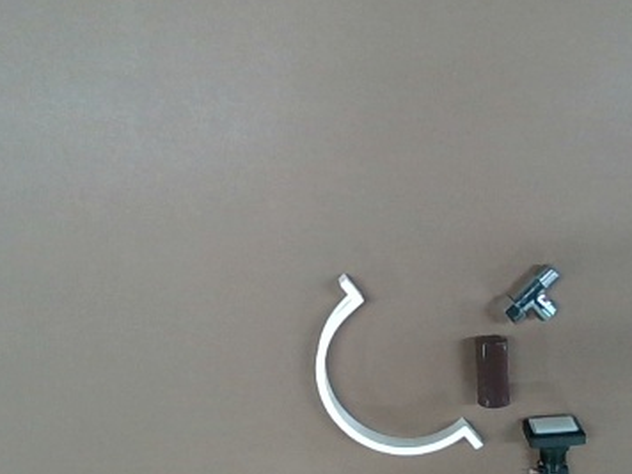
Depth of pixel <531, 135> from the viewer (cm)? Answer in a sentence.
I'd say 60.0 cm.

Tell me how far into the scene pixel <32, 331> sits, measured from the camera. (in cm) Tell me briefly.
65.0 cm or so.

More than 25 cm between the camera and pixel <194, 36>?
Yes.

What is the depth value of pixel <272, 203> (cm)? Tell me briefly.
Depth: 62.2 cm.

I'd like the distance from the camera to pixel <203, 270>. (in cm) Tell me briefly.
63.3 cm, roughly.

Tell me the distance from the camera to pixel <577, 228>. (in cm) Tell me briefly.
60.5 cm.

